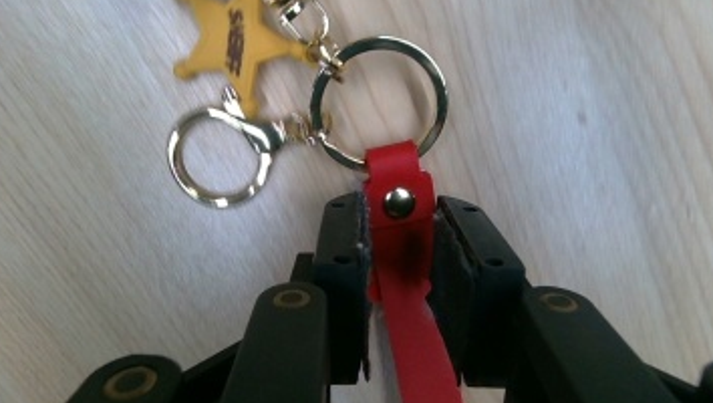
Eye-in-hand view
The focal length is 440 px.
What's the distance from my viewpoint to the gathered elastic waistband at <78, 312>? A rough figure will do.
Not in this picture.
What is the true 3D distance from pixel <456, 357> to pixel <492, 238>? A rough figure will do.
About 1 inch.
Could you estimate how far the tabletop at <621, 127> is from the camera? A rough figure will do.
About 4 inches.
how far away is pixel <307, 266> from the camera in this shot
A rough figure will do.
About 3 inches.
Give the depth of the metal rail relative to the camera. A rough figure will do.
Can't see any metal rail.
